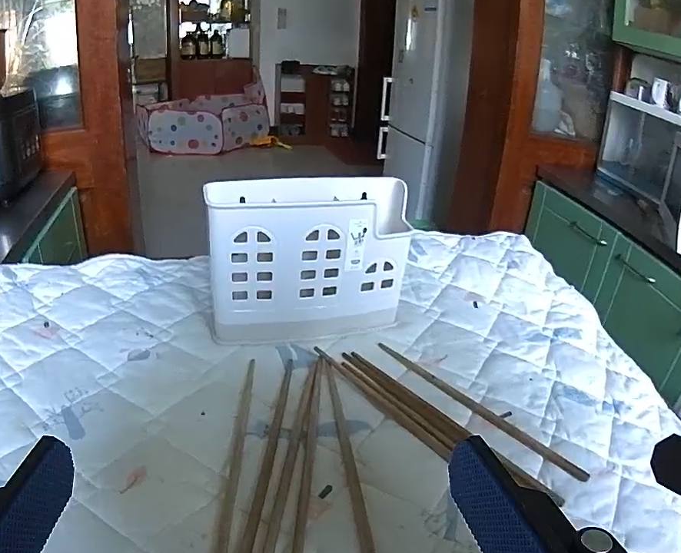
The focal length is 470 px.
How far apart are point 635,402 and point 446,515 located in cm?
26.7

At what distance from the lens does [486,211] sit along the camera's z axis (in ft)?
4.931

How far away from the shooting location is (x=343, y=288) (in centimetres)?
44.9

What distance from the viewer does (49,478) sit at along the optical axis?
84 mm

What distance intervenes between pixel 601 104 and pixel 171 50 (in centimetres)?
431.1

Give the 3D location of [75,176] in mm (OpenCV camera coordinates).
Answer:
(-641, -260, 1020)

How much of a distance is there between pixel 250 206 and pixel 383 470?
9.17 inches

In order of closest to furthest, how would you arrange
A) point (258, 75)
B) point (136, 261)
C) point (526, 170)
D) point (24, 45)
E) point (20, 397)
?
point (20, 397) → point (136, 261) → point (24, 45) → point (526, 170) → point (258, 75)

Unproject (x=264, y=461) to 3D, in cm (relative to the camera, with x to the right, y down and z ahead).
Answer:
(-5.3, 13.5, 32.5)

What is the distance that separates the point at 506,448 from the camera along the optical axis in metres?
0.358

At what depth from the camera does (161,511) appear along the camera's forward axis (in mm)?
273

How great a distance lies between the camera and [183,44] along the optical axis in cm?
436.0

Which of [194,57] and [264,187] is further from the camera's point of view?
[194,57]

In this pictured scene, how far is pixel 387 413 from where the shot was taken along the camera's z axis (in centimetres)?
38.4

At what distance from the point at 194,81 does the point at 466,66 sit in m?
3.419

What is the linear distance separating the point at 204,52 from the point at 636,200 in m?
4.446

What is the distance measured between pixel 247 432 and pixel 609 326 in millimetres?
1142

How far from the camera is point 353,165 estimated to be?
3875mm

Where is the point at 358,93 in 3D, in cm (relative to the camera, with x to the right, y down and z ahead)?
(21.9, -177.3, 437.5)

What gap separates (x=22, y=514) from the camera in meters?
0.070

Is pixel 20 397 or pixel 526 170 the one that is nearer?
pixel 20 397

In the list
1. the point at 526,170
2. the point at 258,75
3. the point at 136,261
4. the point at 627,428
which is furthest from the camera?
the point at 258,75

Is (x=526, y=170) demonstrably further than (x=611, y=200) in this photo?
Yes
